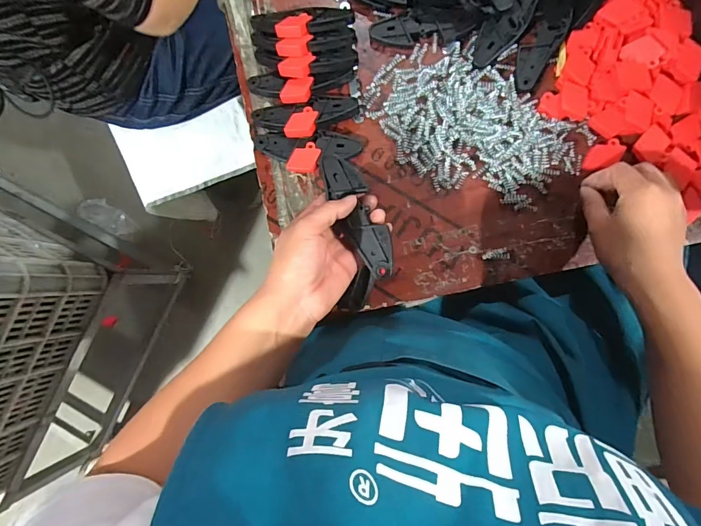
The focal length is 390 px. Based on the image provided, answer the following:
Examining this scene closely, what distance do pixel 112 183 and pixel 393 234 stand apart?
125.4 cm

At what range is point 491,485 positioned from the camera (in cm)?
18.1

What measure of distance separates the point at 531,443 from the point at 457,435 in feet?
0.15

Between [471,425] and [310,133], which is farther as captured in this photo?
[310,133]

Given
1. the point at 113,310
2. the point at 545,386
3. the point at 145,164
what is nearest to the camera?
the point at 545,386

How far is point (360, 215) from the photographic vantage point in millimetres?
355

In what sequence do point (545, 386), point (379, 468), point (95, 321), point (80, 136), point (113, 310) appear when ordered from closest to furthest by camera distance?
point (379, 468), point (545, 386), point (95, 321), point (113, 310), point (80, 136)

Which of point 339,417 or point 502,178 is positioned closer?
point 339,417

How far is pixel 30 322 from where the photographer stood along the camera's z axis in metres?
0.74

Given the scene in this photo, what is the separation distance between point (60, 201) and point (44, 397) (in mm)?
656

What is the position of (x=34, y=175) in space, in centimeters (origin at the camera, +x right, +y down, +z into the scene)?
(-106.9, -29.5, 132.6)

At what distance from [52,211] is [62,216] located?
97 millimetres

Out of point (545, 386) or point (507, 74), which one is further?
point (507, 74)

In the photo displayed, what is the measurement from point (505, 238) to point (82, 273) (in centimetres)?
82.0

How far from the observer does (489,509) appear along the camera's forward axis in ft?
0.57

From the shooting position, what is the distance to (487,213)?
0.45 m

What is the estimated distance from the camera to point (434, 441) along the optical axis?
0.19 meters

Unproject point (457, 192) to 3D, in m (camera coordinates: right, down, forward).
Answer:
(0.124, -0.082, 0.452)

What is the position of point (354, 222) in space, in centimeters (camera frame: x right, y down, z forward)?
(0.4, -3.6, 35.5)

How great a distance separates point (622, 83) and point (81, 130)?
1517 mm

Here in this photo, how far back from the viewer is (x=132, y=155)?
78.3 cm

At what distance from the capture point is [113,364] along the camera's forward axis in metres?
1.31

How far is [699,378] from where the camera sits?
0.985 ft
